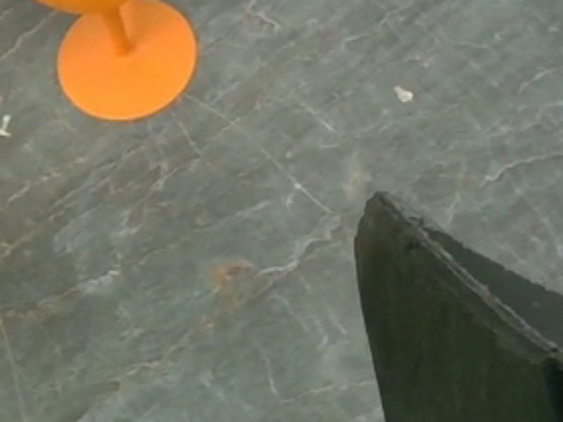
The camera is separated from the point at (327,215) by 41.1cm.
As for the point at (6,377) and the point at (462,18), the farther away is the point at (462,18).
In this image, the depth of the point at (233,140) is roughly 42.5cm.
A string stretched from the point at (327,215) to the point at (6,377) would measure 16.4cm.
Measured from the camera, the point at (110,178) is 42.0cm away.
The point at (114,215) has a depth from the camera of 41.3cm.
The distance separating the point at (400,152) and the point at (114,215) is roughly 14.1cm.
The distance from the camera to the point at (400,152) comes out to 42.0cm.
